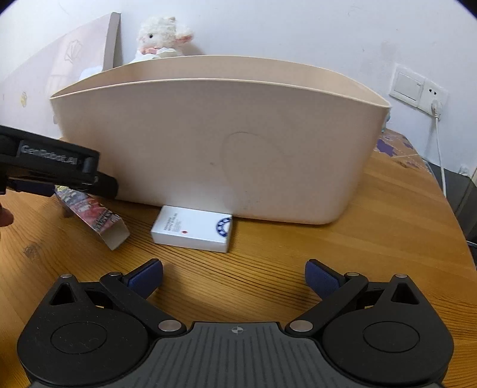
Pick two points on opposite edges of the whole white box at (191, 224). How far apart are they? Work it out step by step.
Real size ≈ 3.2 cm
Endpoints: (188, 248), (194, 209)
Apparent size = √((194 - 188)² + (248 - 209)²) = 39 px
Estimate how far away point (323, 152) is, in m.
0.127
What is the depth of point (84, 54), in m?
0.454
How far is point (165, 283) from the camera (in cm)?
14.5
